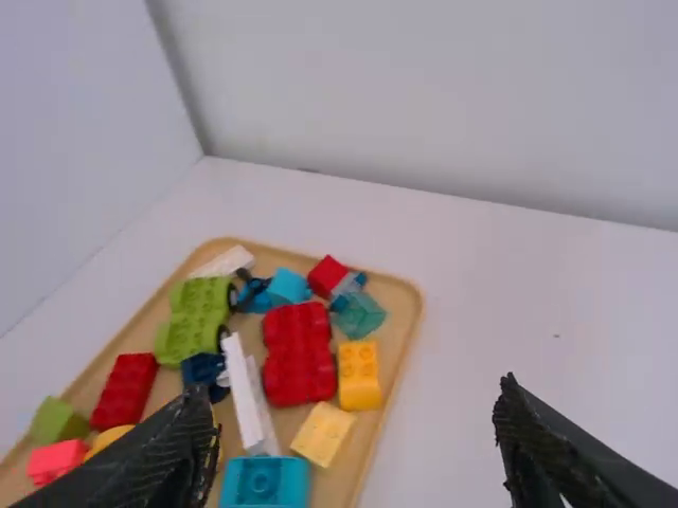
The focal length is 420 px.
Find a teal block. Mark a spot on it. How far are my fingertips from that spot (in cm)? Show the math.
Where the fingertips would meet: pixel (350, 408), depth ≈ 9.5 cm
Teal block: pixel (265, 484), depth ≈ 28.1 cm
Forward = object depth - fingertip depth = 28.1 - 9.5 = 18.6 cm
Right of the fingertips ≈ -5.7 cm
Down from the fingertips ≈ 12.1 cm
Distance = √(forward² + right² + down²) = √(18.6² + (-5.7)² + 12.1²) = 22.9 cm
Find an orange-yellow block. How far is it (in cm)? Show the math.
Location: (360, 373)
Edge pixels: (354, 341), (361, 411)
Span in pixels = √((361 - 354)² + (411 - 341)²) = 70 px
Physical span ≈ 5.8 cm
Distance = focal length × physical span / span in pixels = 420 × 5.8 / 70 = 34.8 cm
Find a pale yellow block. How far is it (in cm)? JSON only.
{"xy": [324, 434], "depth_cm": 30.5}
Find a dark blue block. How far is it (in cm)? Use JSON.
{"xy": [201, 373], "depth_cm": 33.4}
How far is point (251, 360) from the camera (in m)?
0.354
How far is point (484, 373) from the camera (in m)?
0.353
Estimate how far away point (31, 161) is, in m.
0.423
